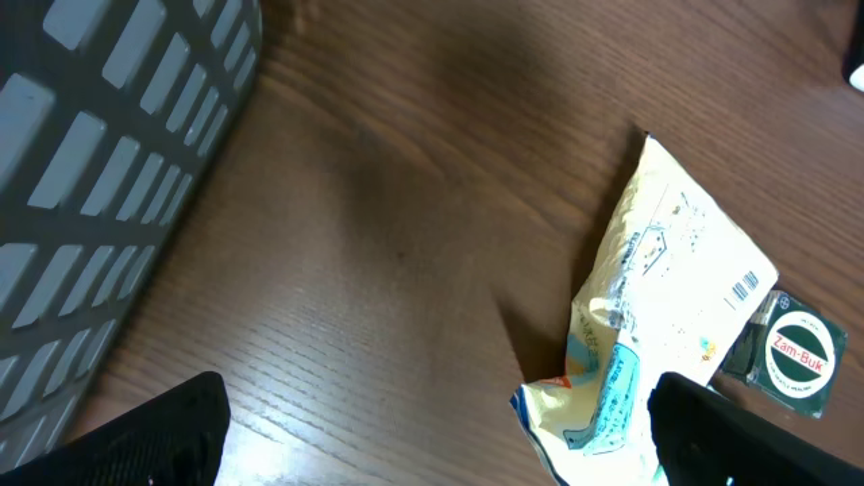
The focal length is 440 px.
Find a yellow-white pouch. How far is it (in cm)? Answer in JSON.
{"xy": [682, 278], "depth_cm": 24.9}
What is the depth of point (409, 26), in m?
0.277
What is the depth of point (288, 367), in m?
0.253
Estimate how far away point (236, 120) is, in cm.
25.6
